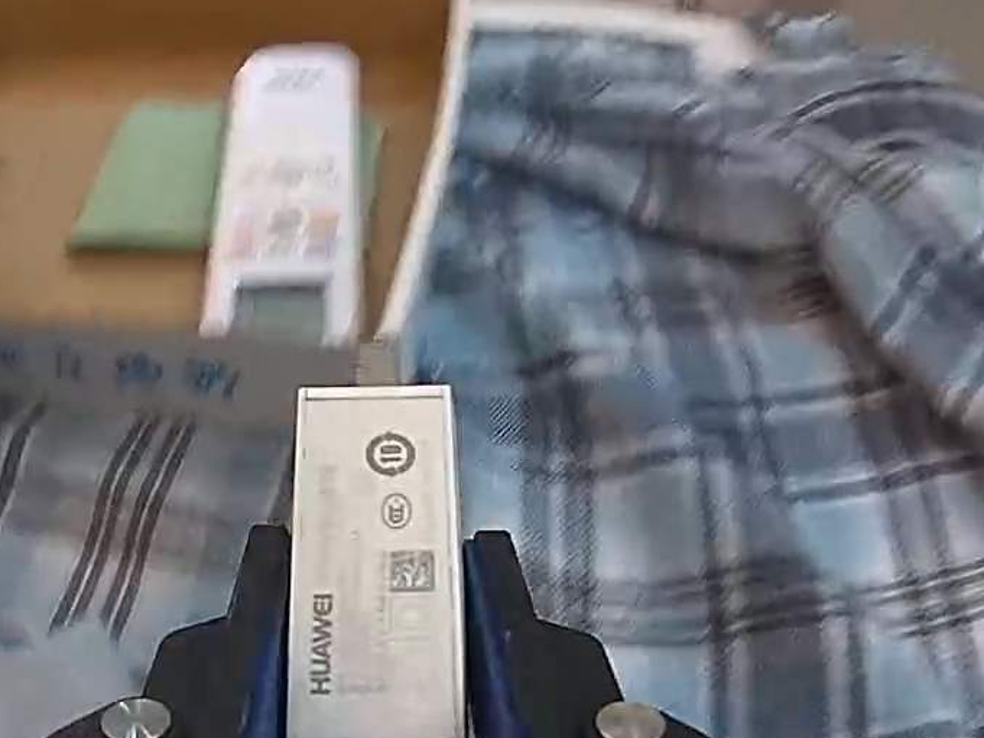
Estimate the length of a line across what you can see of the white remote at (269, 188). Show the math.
Actual size ≈ 4.3 cm
Opposite edges: (219, 183), (363, 198)
Apparent size = √((363 - 219)² + (198 - 183)²) = 145 px
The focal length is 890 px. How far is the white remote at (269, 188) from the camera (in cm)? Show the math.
Distance from the camera = focal length × actual size / apparent size = 890 × 4.3 / 145 = 26.4 cm
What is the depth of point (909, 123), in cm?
26.7
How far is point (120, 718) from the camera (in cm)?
7.9
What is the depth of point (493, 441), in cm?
21.4
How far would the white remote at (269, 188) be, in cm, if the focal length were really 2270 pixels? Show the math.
Distance from the camera = focal length × actual size / apparent size = 2270 × 4.3 / 145 = 67.3 cm
